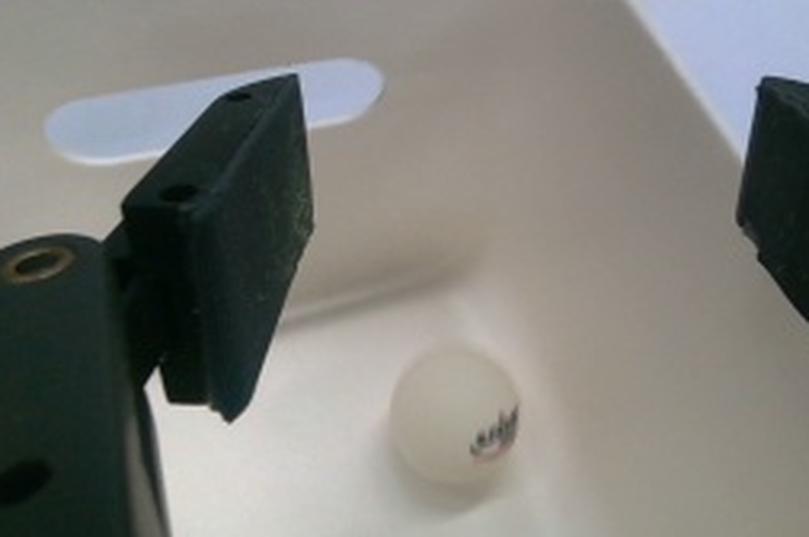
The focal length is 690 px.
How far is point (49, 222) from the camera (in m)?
0.177
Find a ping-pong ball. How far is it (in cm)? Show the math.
Position in the image: (455, 401)
Endpoints: (454, 350), (454, 481)
Size in the image = 481 - 350 = 131 px
Real size ~ 4.2 cm
Depth = focal length * real size / size in the image = 690 * 4.2 / 131 = 22.1 cm
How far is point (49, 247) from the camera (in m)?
0.074
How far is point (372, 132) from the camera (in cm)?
19.7
